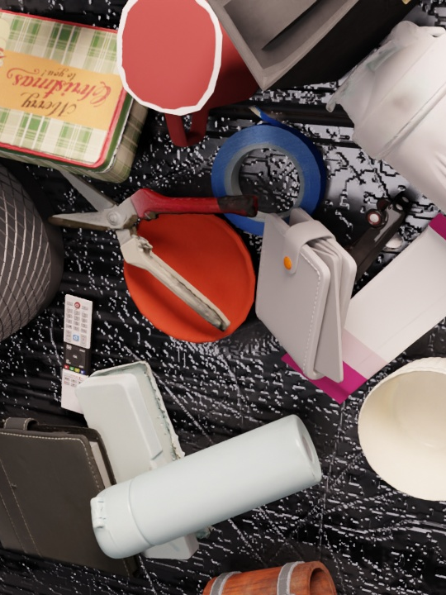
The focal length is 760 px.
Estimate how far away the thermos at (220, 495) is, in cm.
67.7
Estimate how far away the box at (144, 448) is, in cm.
74.0
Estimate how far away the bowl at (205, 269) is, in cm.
65.5
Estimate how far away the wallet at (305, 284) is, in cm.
58.9
